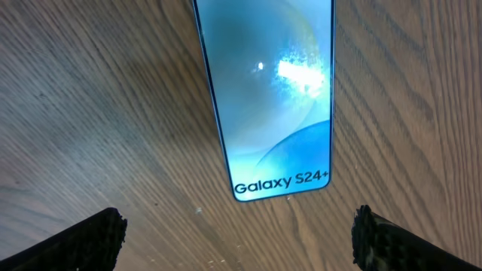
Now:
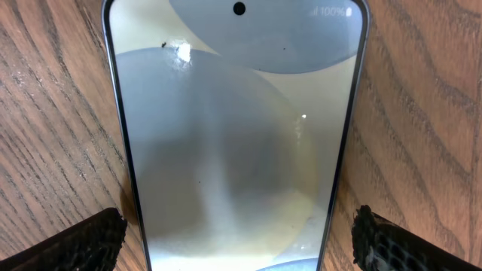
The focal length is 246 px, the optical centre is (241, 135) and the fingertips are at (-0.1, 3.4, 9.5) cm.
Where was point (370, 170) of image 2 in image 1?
[355, 54]
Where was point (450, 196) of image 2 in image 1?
[413, 67]
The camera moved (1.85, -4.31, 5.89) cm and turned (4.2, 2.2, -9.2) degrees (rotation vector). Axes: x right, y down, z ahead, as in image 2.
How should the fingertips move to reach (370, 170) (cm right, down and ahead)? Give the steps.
Match in image 1: (355, 54)
Lens distortion: small
Corrected for the turn = (355, 54) rotated by (-4.2, -2.2, 9.2) degrees = (351, 92)
Disparity in y = 92 - 170 = -78 px
Pixels from centre = 92 - 135 = -43 px
Depth = (focal length * move down - pixels from centre * move ahead) / disparity = (246 * (-4.31) - (-43) * 5.89) / (-78) = (-1060.26 - (-253.27)) / (-78) = -806.99 / (-78) = 10.3 cm
Right of the camera = (x - centre x) * depth / focal length = (370 - 241) * 10.3 / 246 = 5.4 cm
Down from the camera = (y - centre y) * depth / focal length = (170 - 135) * 10.3 / 246 = 1.5 cm
From the fingertips = (right, down, depth) - fingertips = (5.4, 1.5, 10.3) - (-0.1, 3.4, 9.5) = (5.5, -1.9, 0.8) cm
Would closing now pinch that exact spot? no
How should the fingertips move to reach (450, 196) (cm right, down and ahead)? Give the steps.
Match in image 1: (413, 67)
Lens distortion: small
Corrected for the turn = (413, 67) rotated by (-4.2, -2.2, 9.2) degrees = (404, 114)
Disparity in y = 114 - 196 = -82 px
Pixels from centre = 114 - 135 = -21 px
Depth = (focal length * move down - pixels from centre * move ahead) / disparity = (246 * (-4.31) - (-21) * 5.89) / (-82) = (-1060.26 - (-123.69)) / (-82) = -936.57 / (-82) = 11.4 cm
Right of the camera = (x - centre x) * depth / focal length = (450 - 241) * 11.4 / 246 = 9.7 cm
Down from the camera = (y - centre y) * depth / focal length = (196 - 135) * 11.4 / 246 = 2.8 cm
From the fingertips = (right, down, depth) - fingertips = (9.7, 2.8, 11.4) - (-0.1, 3.4, 9.5) = (9.8, -0.6, 1.9) cm
Would closing now pinch that exact spot? no
